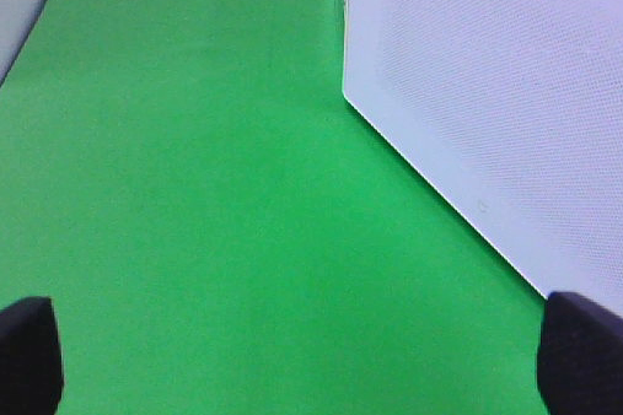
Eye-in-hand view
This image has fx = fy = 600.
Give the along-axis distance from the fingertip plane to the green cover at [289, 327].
approximately 245 millimeters
